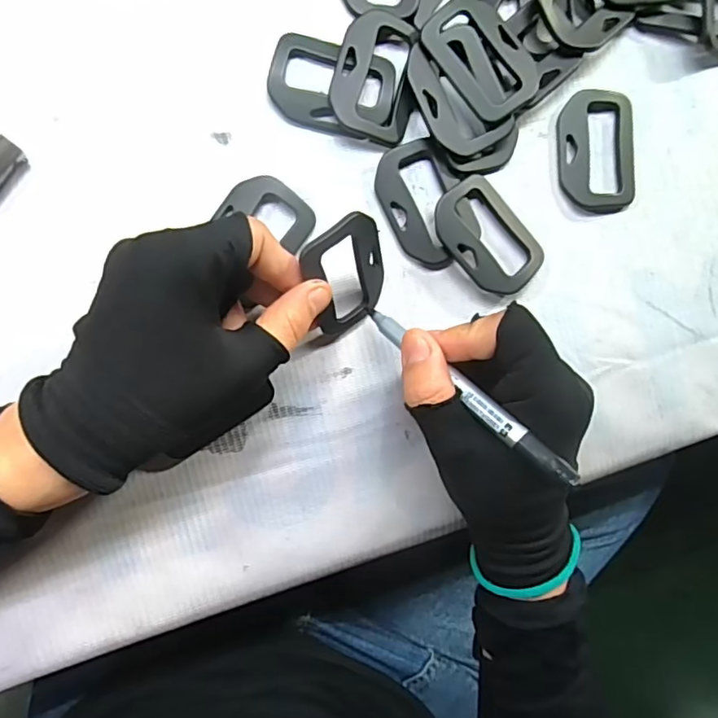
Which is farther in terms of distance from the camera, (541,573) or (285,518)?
(285,518)

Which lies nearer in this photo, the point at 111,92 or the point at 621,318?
the point at 111,92

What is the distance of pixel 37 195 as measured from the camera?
10.09 inches

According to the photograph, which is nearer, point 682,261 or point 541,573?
point 541,573

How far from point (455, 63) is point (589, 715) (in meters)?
0.33

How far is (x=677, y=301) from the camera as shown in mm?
303

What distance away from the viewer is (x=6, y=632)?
0.26 metres

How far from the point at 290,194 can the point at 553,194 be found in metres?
0.14

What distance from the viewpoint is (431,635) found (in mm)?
432

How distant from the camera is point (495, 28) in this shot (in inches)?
10.73

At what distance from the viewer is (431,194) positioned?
0.28 meters

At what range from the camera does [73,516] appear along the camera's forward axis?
26.2 cm

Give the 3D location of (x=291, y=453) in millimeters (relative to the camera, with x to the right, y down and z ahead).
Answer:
(-34, 48, 277)

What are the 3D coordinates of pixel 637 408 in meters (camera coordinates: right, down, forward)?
(0.152, 0.027, 0.301)

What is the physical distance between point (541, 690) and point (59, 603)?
23.8cm

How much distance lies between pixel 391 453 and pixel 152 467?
0.12 m

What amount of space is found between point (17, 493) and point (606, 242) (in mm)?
295

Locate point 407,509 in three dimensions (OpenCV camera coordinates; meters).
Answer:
(0.025, 0.078, 0.286)

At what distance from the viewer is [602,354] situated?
299 millimetres

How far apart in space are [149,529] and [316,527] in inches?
3.18

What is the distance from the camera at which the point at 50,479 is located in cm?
19.9
